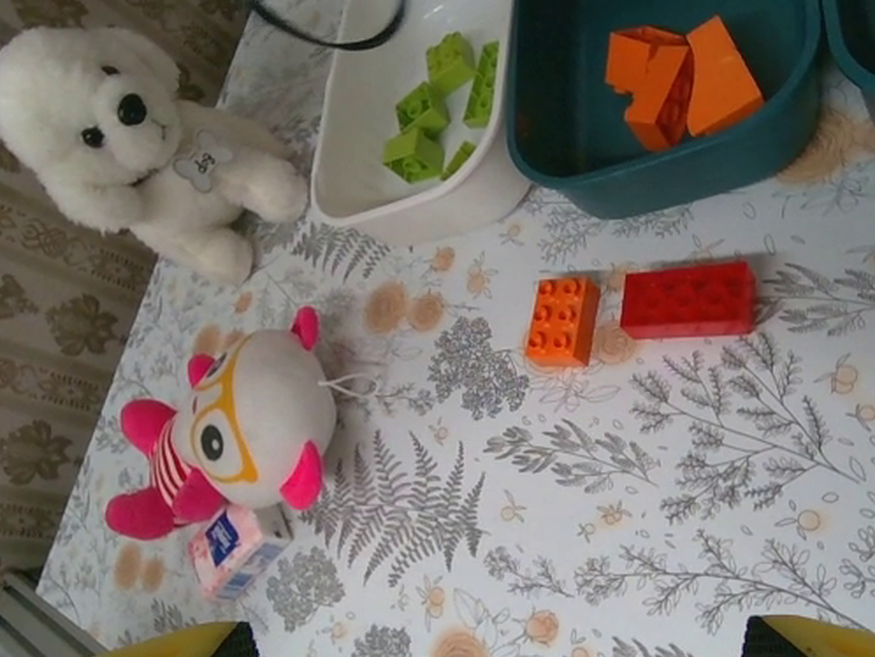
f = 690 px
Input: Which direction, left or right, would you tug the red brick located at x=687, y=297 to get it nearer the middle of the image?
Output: left
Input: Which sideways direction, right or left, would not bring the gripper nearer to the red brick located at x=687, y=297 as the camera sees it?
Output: left
